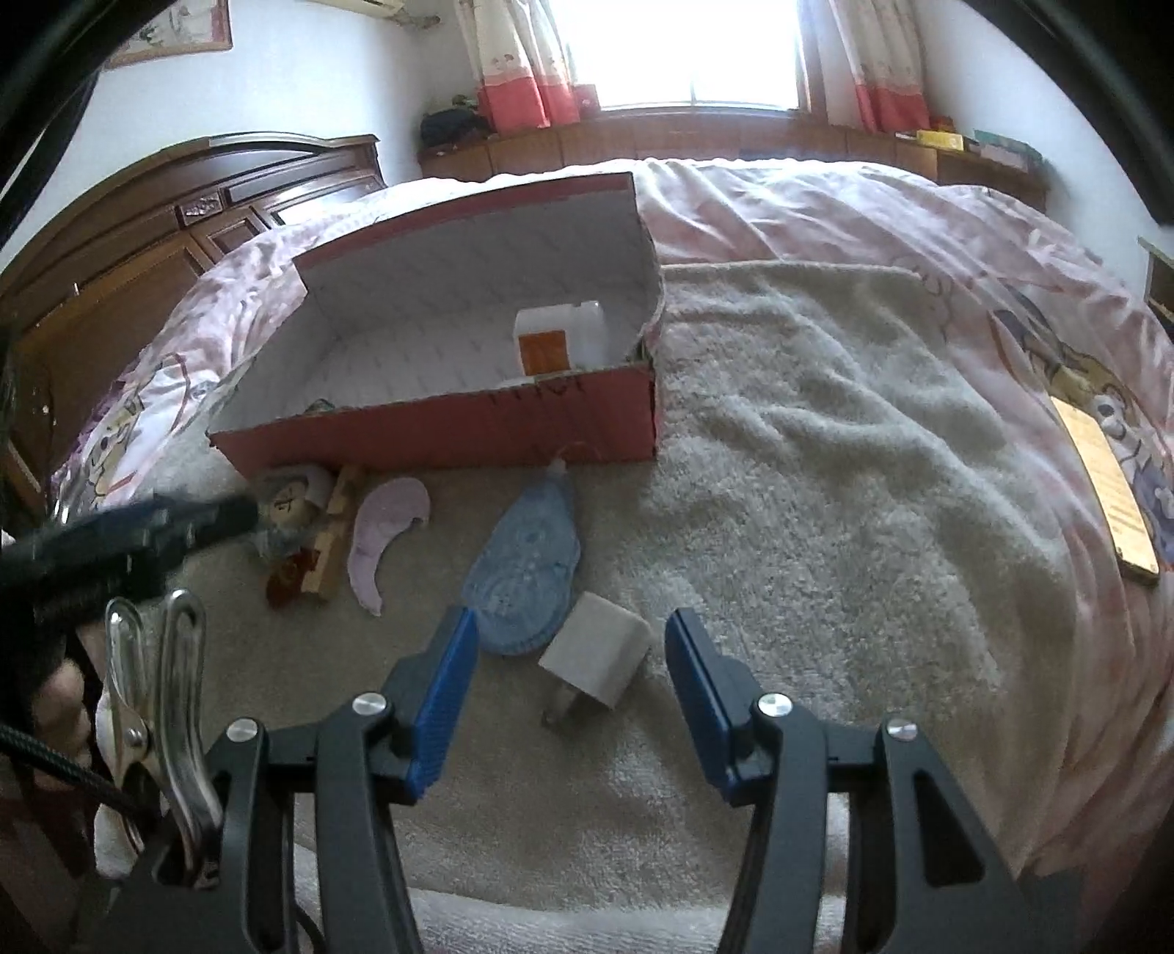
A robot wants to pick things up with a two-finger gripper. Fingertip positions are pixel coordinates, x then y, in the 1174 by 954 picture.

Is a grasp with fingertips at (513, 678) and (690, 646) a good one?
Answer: Yes

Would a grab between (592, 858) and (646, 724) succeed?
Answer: No

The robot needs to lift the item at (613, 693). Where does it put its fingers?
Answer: [[544, 626], [665, 691]]

